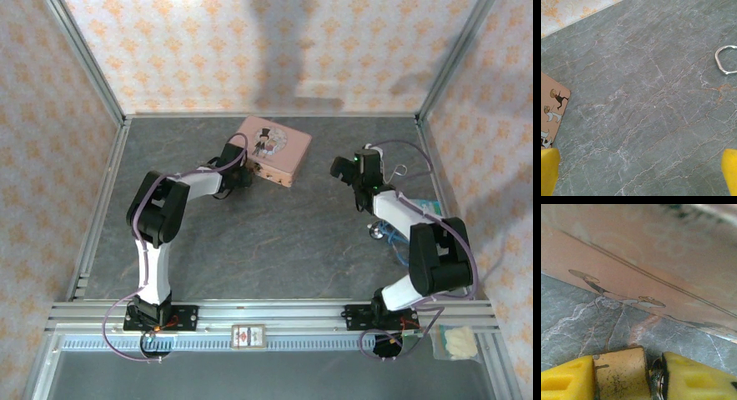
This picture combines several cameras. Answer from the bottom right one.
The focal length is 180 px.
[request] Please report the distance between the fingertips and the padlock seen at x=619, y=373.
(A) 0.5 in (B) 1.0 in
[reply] A
